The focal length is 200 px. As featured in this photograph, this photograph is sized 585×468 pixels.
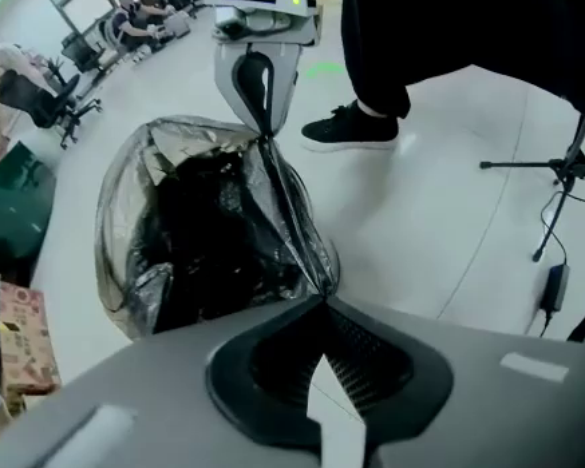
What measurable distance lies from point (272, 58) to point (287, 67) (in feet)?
0.058

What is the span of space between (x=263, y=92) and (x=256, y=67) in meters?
0.030

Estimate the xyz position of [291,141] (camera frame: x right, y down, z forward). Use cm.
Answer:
(-0.9, -29.6, 60.2)

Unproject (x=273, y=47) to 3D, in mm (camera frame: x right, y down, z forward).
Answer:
(-24, -178, 146)

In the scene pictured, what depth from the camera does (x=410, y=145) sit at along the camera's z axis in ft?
1.581

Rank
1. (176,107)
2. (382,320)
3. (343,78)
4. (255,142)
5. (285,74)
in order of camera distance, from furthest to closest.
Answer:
1. (176,107)
2. (343,78)
3. (255,142)
4. (285,74)
5. (382,320)

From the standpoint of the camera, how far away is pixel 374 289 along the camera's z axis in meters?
0.421

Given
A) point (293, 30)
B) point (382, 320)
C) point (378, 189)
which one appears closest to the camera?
point (382, 320)

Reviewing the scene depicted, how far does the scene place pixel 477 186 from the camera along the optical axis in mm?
395

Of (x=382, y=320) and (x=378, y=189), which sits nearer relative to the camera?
(x=382, y=320)

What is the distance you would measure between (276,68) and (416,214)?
43.7 cm

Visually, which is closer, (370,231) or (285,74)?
(285,74)

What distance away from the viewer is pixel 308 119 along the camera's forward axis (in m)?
0.614

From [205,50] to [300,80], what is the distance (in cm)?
116.2

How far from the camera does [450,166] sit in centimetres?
43.1

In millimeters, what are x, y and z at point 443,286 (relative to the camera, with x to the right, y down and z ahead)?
(326, 129, 374)

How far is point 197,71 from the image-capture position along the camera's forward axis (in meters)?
1.015

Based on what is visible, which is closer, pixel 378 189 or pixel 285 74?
pixel 285 74

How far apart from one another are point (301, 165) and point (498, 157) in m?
0.607

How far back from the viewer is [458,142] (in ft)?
1.436

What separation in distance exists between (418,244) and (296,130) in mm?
505

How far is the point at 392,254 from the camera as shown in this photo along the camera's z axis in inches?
16.84

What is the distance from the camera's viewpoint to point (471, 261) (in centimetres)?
36.5
